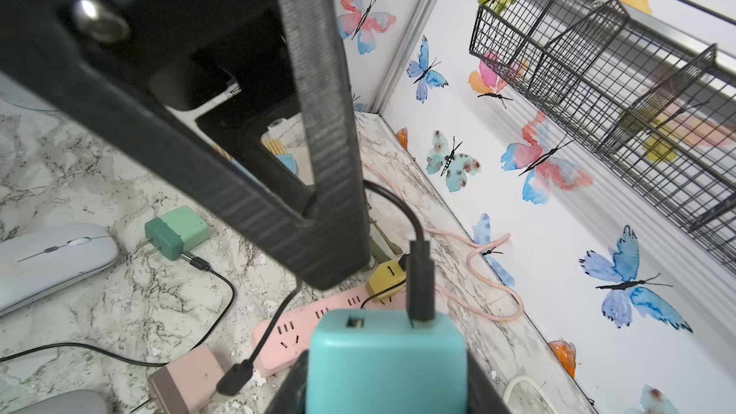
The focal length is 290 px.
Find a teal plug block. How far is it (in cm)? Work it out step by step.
Location: (176, 231)
Opposite edges: (165, 213), (189, 249)
Size in pixels = √((189 − 165)² + (249 − 213)²) = 43 px
Real size ≈ 4.5 cm
Distance = focal length × real size ÷ size in pixels = 290 × 4.5 ÷ 43 = 30.3 cm
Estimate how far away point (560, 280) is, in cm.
49.9
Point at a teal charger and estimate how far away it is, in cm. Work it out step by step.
Location: (389, 375)
Opposite edges: (306, 387), (467, 387)
Size in pixels = 467 − 306 = 161 px
Real size ≈ 4.1 cm
Distance = focal length × real size ÷ size in pixels = 290 × 4.1 ÷ 161 = 7.4 cm
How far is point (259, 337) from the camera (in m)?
0.28
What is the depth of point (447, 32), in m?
0.65
